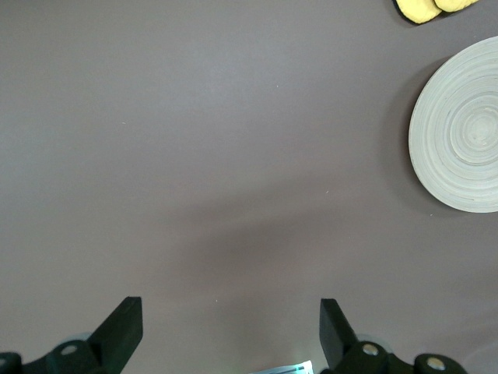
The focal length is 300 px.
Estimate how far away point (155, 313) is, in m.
0.619
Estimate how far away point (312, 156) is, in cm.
55.5
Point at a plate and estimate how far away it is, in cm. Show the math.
Position in the image: (454, 125)
Edge pixels: (453, 57), (453, 206)
Apparent span = 206 − 57 = 149 px
Real span ≈ 26.5 cm
Distance = focal length × real span ÷ apparent span = 300 × 26.5 ÷ 149 = 53.4 cm
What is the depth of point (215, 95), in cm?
52.9
